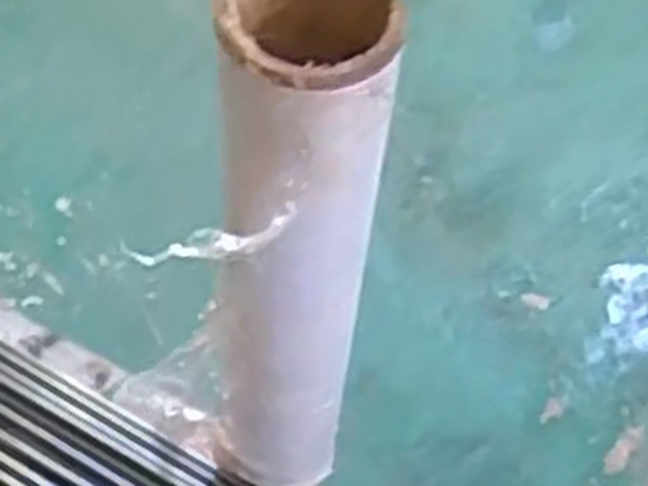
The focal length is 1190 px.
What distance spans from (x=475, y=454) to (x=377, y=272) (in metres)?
0.35

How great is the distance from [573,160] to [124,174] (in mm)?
696

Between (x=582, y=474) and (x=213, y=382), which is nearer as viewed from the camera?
(x=213, y=382)

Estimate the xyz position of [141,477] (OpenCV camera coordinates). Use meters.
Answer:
(-0.149, 0.191, 0.958)

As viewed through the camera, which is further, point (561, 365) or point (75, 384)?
point (561, 365)

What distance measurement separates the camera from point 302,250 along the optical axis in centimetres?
66.0

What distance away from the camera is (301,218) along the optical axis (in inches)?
24.31

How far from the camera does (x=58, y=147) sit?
1.83 meters

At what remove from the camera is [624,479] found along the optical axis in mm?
1581

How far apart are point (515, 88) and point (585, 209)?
0.816 feet

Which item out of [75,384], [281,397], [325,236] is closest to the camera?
[325,236]

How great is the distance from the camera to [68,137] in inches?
72.40

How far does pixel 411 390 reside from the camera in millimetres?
1645

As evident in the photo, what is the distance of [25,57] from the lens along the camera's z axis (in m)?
1.92

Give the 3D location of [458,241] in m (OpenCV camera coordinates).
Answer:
(0.205, -0.002, 1.830)

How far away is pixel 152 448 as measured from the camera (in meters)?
0.96

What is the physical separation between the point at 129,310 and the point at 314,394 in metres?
0.88

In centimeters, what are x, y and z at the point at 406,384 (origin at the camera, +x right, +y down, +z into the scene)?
(11.5, 19.7, 165.6)

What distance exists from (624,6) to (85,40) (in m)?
0.90

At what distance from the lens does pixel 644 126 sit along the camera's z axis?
75.90 inches

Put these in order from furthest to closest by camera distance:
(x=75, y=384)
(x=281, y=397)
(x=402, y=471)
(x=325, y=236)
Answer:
1. (x=402, y=471)
2. (x=75, y=384)
3. (x=281, y=397)
4. (x=325, y=236)

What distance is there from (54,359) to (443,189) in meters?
0.98

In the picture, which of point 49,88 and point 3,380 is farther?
point 49,88
